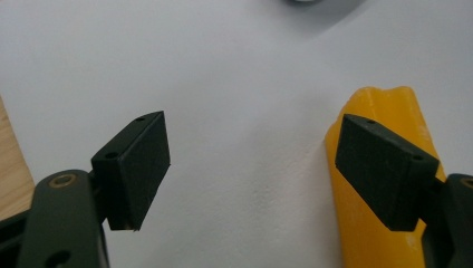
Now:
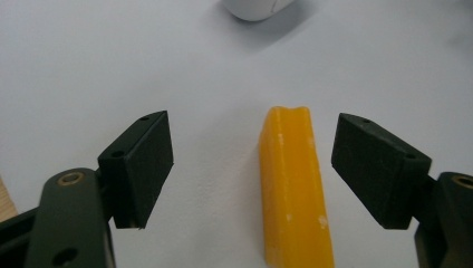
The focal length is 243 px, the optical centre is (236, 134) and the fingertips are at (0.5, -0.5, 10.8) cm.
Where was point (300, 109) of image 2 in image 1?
[400, 90]
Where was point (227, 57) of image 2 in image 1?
[280, 43]
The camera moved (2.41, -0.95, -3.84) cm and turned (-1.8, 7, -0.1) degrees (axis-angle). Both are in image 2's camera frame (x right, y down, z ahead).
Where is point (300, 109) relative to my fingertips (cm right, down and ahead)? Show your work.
Same point in image 1: (400, 90)
Lens distortion: small
Corrected for the turn = (400, 90) rotated by (1.8, -7, 0.1) degrees = (361, 86)
Shift in x = 361 - 300 = 61 px
Pixels from centre = 361 - 236 = 125 px
Depth = (focal length × move right - pixels from centre × move ahead) / shift = (243 × 2.41 - 125 × (-3.84)) / 61 = (585.63 - (-480)) / 61 = 1065.63 / 61 = 17.5 cm
Right of the camera = (x - centre x) × depth / focal length = (300 - 236) × 17.5 / 243 = 4.6 cm
Down from the camera = (y - centre y) × depth / focal length = (109 - 134) × 17.5 / 243 = -1.8 cm
Offset = (right, down, depth) - fingertips = (4.6, -1.8, 17.5) - (0.5, -0.5, 10.8) = (4.1, -1.3, 6.7) cm
Is that point where the fingertips would close? no
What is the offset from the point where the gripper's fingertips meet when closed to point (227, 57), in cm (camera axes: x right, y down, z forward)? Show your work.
Same point in image 1: (280, 43)
Lens distortion: small
Corrected for the turn = (280, 43) rotated by (1.8, -7, 0.1) degrees = (250, 36)
Shift in x = 250 - 227 = 23 px
Pixels from centre = 250 - 236 = 14 px
Depth = (focal length × move right - pixels from centre × move ahead) / shift = (243 × 2.41 - 14 × (-3.84)) / 23 = (585.63 - (-53.76)) / 23 = 639.39 / 23 = 27.8 cm
Right of the camera = (x - centre x) × depth / focal length = (227 - 236) × 27.8 / 243 = -1.0 cm
Down from the camera = (y - centre y) × depth / focal length = (57 - 134) × 27.8 / 243 = -8.8 cm
Offset = (right, down, depth) - fingertips = (-1.0, -8.8, 27.8) - (0.5, -0.5, 10.8) = (-1.5, -8.3, 17.0) cm
Is that point where the fingertips would close? no
